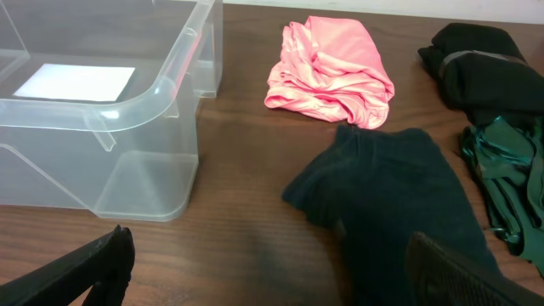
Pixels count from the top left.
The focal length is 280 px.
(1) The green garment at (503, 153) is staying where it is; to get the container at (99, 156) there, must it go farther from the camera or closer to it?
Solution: farther
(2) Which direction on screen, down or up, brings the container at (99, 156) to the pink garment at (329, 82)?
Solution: up
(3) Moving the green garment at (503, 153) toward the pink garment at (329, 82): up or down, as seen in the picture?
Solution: up
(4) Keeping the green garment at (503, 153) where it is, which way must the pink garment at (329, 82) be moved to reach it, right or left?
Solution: right
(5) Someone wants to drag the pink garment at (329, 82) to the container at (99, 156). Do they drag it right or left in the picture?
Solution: left
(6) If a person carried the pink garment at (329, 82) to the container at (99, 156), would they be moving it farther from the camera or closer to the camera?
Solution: closer
